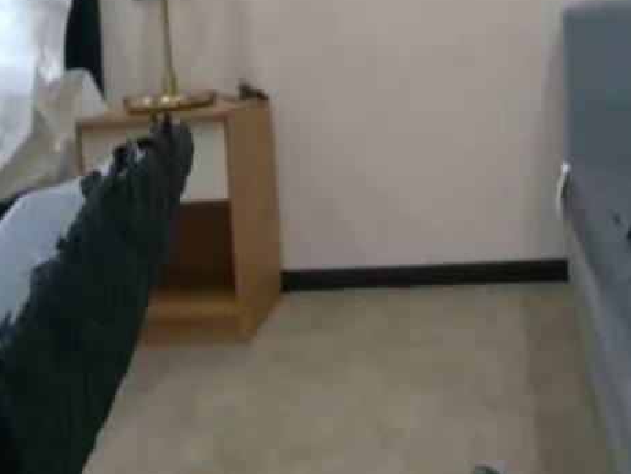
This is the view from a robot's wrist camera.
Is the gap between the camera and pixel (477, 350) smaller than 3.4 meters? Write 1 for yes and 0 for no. 1
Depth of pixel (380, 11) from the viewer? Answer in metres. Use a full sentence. From where the picture was taken, pixel (380, 11) is about 1.82 meters away.
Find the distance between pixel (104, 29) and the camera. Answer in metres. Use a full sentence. Looking through the camera, pixel (104, 29) is about 2.02 meters away.
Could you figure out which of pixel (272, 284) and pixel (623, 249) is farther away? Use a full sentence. For pixel (272, 284) versus pixel (623, 249), the deeper object is pixel (272, 284).
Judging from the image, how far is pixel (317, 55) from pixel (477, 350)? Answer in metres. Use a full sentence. Measured point to point, pixel (317, 55) and pixel (477, 350) are 0.78 meters apart.
